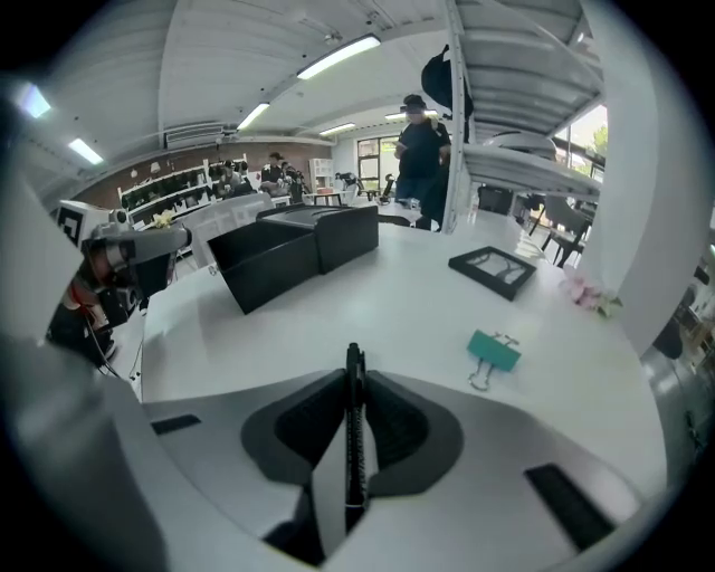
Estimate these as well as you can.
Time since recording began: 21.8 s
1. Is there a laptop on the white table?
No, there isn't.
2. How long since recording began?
21.8 s
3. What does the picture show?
A fisheye view over a gripper facing a white table with a black box, a dark frame, a teal binder clip and pink flowers, with a person standing in the room behind.
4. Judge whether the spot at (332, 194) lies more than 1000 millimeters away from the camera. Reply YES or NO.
YES.
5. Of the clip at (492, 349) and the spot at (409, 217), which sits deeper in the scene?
spot at (409, 217)
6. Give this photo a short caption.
Gripper over a white table in a workshop
